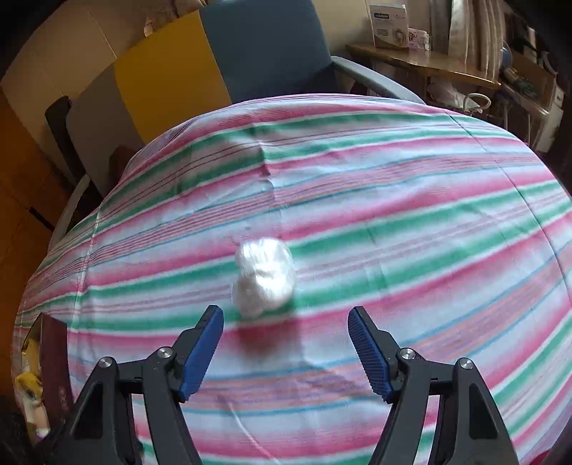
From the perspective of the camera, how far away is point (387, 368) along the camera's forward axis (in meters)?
0.066

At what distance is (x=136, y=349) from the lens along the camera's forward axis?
17.1cm

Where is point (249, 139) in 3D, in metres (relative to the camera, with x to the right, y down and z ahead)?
(-0.045, -0.141, 0.254)

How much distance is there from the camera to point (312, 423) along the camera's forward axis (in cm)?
11.7

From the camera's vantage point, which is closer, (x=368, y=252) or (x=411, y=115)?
(x=368, y=252)

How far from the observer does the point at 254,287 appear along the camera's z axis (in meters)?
0.142

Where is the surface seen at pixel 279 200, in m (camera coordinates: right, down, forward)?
(-0.005, -0.050, 0.222)

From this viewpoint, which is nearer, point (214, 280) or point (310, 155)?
point (214, 280)

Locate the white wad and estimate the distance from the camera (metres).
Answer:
[265, 277], 0.144 metres

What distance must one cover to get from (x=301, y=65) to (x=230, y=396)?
826 millimetres

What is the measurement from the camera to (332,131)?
25.6 cm

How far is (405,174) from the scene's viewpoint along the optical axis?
0.205m

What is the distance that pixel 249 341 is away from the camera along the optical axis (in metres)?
0.160

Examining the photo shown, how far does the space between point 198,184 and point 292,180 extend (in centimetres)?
12.5

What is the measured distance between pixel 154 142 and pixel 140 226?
0.169 metres

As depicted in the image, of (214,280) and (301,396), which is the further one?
(214,280)

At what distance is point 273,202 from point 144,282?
171 mm

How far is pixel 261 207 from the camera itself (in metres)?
0.223
